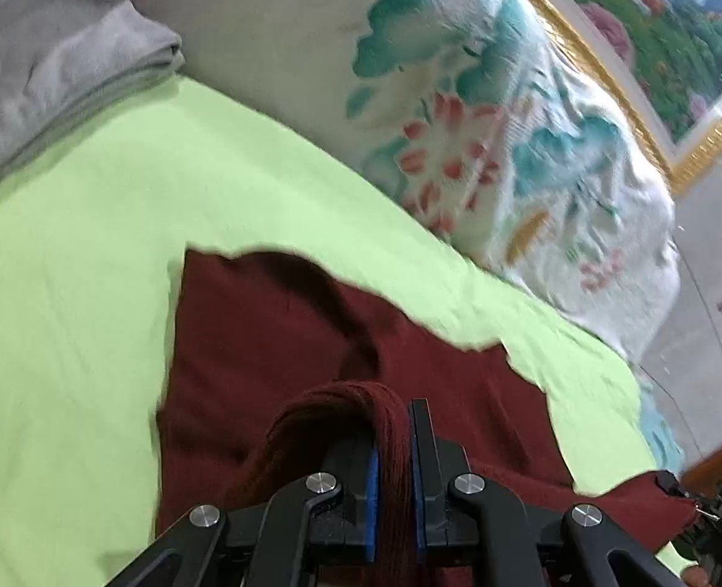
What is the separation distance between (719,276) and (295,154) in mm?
1648

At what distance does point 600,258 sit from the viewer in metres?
0.719

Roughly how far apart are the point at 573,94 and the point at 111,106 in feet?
2.386

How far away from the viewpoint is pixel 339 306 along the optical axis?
0.358 meters

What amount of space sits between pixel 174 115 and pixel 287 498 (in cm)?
44.5

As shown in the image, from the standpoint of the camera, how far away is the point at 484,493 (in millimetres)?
72

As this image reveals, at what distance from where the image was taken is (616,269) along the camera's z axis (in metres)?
0.746

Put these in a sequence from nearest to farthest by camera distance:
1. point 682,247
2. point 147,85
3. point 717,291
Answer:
1. point 147,85
2. point 682,247
3. point 717,291

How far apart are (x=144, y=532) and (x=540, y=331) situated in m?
0.667

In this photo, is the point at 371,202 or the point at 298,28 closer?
the point at 298,28

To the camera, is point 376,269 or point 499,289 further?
point 499,289

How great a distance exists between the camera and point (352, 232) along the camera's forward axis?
1.545 feet

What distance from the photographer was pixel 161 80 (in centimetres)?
38.1

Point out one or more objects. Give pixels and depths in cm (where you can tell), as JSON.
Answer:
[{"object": "light green sheet", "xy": [62, 266]}, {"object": "gold-framed painting", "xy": [680, 18]}, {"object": "dark red knit sweater", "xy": [291, 340], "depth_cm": 31.1}]

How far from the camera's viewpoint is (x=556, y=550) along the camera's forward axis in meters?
0.059

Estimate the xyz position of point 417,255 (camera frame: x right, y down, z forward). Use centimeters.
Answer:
(8.0, -5.4, 54.3)

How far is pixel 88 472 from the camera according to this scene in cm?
15.7

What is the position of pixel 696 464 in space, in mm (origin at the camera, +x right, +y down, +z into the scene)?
(1828, 930, 1332)
